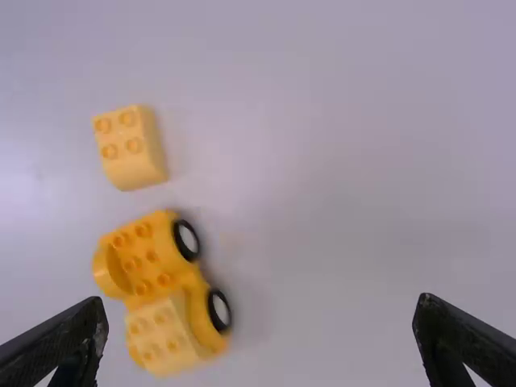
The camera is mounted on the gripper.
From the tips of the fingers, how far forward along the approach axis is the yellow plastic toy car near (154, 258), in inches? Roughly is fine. ~3 inches.
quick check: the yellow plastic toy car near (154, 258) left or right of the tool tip Left.
